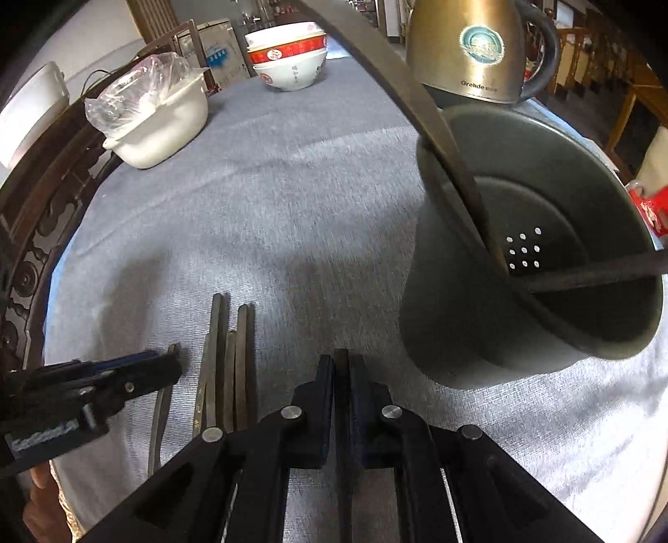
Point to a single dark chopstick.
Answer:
<340, 363>
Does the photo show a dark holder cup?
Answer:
yep
